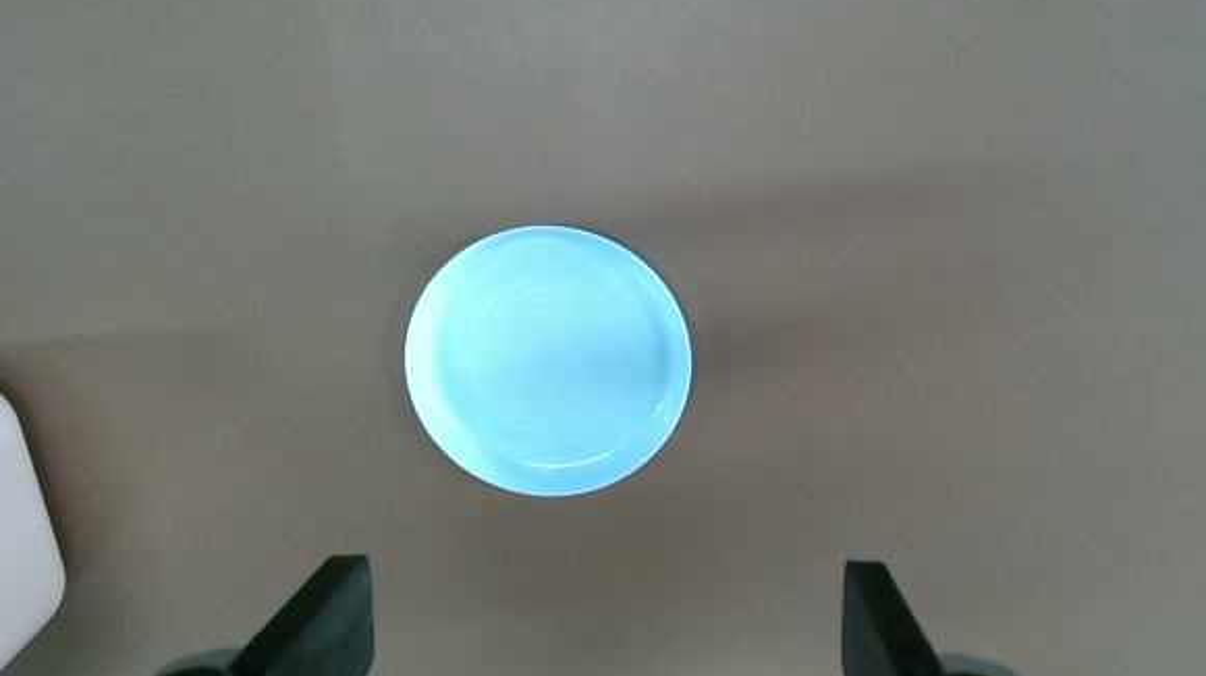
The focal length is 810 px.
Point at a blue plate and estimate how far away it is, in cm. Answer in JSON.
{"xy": [546, 336], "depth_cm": 53.2}
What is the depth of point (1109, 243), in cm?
53.6
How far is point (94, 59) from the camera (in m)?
0.484
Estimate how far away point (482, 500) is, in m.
0.558
